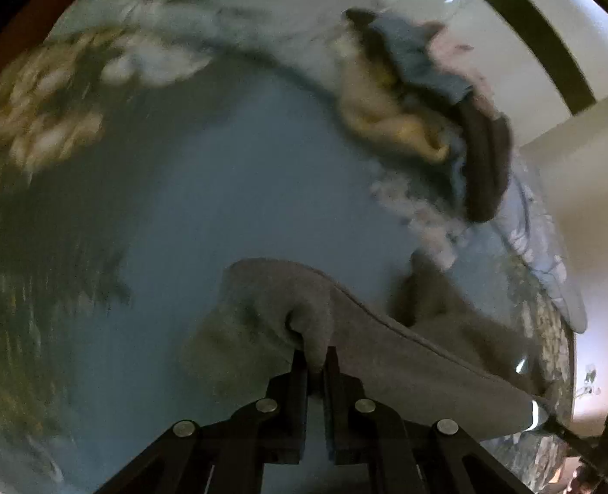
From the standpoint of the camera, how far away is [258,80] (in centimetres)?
32.5

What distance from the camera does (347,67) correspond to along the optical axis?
1.064ft

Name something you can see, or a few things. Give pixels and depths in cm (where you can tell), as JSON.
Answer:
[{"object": "grey garment", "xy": [372, 355]}, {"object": "bedspread", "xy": [220, 195], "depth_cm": 23.9}]

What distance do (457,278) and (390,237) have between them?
141 mm

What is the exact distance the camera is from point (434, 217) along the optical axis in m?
0.38

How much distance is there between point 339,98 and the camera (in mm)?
360

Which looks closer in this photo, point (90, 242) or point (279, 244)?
point (90, 242)

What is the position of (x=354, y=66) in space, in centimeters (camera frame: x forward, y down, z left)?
(32.6, -27.3, -7.2)

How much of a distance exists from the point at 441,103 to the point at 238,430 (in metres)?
0.43

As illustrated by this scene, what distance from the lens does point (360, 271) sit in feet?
0.91

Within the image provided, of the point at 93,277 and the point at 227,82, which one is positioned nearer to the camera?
the point at 93,277

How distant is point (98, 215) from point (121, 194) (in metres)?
0.03

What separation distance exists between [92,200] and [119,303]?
0.10 meters

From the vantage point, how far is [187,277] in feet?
0.65

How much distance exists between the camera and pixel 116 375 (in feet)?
0.47

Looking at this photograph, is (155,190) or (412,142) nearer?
(155,190)

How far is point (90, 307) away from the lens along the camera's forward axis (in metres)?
0.15

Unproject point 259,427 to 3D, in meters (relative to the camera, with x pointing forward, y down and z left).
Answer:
(0.060, 0.049, 0.013)
